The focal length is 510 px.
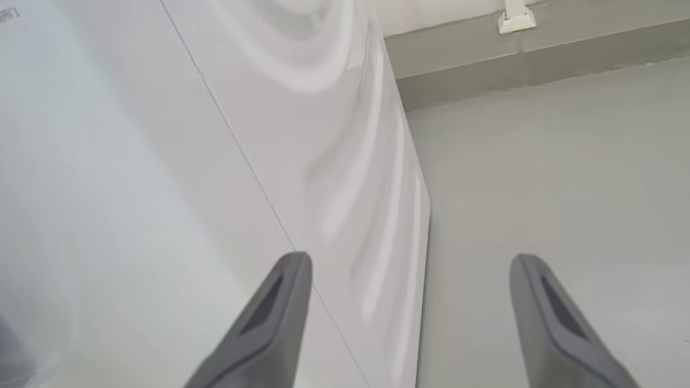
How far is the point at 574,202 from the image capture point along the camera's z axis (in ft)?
2.222

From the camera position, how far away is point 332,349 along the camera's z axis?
33.4 cm

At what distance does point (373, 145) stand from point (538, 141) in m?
0.432

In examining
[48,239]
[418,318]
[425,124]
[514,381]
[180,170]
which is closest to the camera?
[180,170]

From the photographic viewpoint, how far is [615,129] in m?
0.780

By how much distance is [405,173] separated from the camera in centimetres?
63.8

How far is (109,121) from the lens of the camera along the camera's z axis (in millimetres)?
209

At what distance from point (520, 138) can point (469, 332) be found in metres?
0.417

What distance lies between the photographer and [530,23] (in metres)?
1.034

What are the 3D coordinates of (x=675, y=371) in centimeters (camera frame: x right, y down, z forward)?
(31.8, 17.1, 44.3)

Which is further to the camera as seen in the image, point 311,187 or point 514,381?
point 514,381

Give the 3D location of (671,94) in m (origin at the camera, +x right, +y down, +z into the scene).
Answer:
(0.546, -0.168, 0.802)

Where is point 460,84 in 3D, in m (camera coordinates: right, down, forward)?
(0.234, -0.221, 1.019)

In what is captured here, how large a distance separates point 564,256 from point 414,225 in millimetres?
193

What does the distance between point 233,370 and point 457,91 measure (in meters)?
1.011

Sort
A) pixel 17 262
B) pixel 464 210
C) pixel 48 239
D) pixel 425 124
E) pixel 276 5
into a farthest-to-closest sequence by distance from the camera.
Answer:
pixel 425 124
pixel 464 210
pixel 276 5
pixel 17 262
pixel 48 239

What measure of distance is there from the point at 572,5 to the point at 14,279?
1.118 m

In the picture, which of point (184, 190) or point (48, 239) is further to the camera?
point (48, 239)

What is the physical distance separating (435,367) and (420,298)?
0.303 ft

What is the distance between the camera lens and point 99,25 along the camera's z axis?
196mm

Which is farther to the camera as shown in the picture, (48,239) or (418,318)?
(418,318)

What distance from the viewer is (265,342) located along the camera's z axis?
81 millimetres

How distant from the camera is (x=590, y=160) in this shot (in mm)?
738
